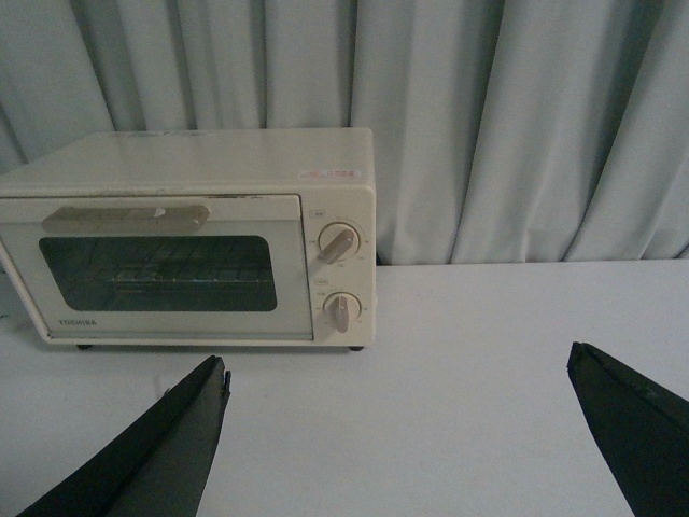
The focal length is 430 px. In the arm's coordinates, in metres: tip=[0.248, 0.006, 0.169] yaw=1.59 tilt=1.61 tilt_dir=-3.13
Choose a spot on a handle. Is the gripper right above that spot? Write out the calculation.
Handle: pixel (124, 217)
Going straight down, the gripper lands: below the picture
Error right in the picture ≈ -0.191 m
Error up in the picture ≈ 0.251 m
Picture right, in the arm's axes = (cos(yaw), sin(yaw)) = (cos(1.59), sin(1.59)) = (-0.019, 1.000)
Picture up, in the arm's axes = (-sin(yaw), cos(yaw)) = (-1.000, -0.019)
Move = error right · picture right + error up · picture up = -0.191 · (-0.019, 1.000) + 0.251 · (-1.000, -0.019) = (-0.247, -0.196) m
Target = tip + move = (0.248, 0.006) + (-0.247, -0.196) = (0.001, -0.190) m
Length of the move = √((-0.247)² + (-0.196)²) = 0.315 m
Lined up (within 0.02 m)? 0.315 ≥ 0.02, so no
